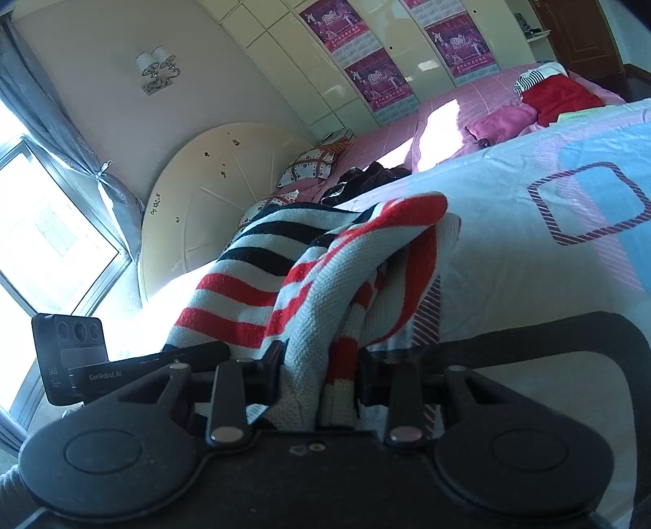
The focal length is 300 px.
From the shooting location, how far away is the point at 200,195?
154.1 centimetres

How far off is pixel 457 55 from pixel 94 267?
2.763m

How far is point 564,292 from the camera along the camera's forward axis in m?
0.164

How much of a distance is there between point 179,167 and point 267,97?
1.237 meters

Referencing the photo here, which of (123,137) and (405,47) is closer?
(123,137)

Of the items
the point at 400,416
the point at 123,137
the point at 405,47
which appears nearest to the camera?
the point at 400,416

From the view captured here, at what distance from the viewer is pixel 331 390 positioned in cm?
10.1

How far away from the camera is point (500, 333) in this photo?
0.184 m

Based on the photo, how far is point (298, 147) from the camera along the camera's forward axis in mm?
2294

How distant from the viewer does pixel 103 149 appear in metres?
1.167

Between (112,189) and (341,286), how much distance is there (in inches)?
56.53

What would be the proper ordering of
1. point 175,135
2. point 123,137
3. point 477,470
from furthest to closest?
point 175,135 > point 123,137 > point 477,470

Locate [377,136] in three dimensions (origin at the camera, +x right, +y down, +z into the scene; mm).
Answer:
(383, -926, 1818)

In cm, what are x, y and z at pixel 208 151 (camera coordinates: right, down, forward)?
(-66.8, -75.8, 163.0)

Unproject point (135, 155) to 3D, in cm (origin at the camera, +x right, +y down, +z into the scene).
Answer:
(-99.0, -65.6, 132.0)

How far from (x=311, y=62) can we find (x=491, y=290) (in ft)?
8.588

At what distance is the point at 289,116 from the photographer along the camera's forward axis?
2405mm

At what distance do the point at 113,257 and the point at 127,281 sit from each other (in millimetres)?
152

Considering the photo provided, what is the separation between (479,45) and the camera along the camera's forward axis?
1.546 meters

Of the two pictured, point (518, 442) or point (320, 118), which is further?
point (320, 118)

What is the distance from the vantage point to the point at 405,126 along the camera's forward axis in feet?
5.401

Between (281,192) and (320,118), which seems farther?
(320,118)

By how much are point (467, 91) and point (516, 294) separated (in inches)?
68.52
